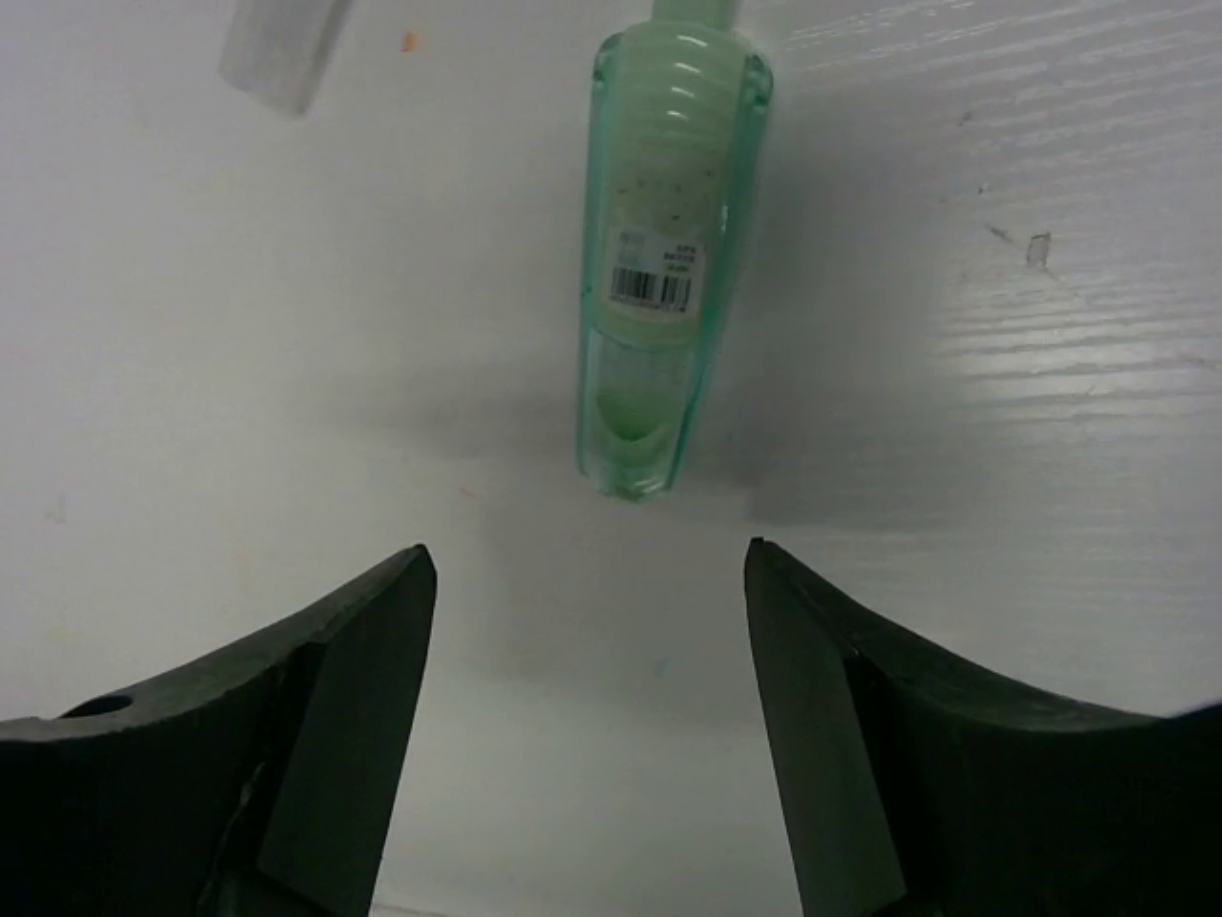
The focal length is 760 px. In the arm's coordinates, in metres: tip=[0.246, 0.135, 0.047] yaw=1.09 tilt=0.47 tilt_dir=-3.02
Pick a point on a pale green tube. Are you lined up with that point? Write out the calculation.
Pale green tube: at (680, 85)
Where the gripper would land: (619, 504)
Offset right in the image ~ 0.013 m
Offset up in the image ~ 0.083 m
Image right, in the arm's axes = (cos(yaw), sin(yaw)) = (cos(1.09), sin(1.09)) = (0.462, 0.887)
Image up, in the arm's axes = (-sin(yaw), cos(yaw)) = (-0.887, 0.462)
Move = offset right * image right + offset up * image up = 0.013 * (0.462, 0.887) + 0.083 * (-0.887, 0.462) = (-0.068, 0.050) m
Goal = tip + move = (0.246, 0.135) + (-0.068, 0.050) = (0.178, 0.185) m
Distance to move = sqrt((-0.068)**2 + 0.050**2) = 0.084 m
Lined up (within 0.02 m)? 0.084 >= 0.02, so no
